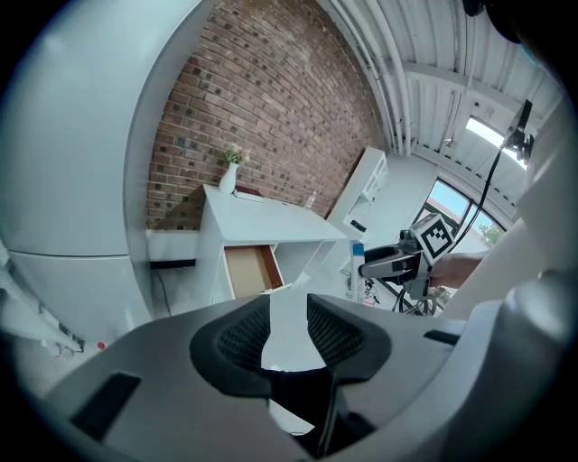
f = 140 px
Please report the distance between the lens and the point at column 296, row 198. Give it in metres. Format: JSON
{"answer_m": 1.59}
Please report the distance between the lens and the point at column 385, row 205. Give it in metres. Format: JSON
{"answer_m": 2.62}
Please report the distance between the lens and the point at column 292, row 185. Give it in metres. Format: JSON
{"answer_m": 1.43}
